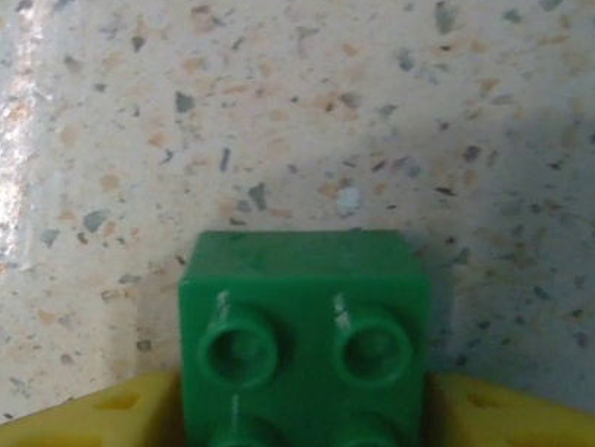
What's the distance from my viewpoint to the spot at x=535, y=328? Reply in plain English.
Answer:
In this image, the depth of the spot at x=535, y=328 is roughly 9.5 centimetres.
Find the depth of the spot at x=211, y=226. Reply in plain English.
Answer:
The z-distance from the camera to the spot at x=211, y=226 is 8.9 centimetres.
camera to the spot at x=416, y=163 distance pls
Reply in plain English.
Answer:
Relative to the camera, the spot at x=416, y=163 sits at a depth of 8.6 centimetres.
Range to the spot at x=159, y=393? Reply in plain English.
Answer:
The spot at x=159, y=393 sits 8.2 centimetres from the camera.
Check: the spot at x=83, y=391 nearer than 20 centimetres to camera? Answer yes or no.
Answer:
yes
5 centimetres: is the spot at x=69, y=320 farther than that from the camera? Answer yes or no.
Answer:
yes
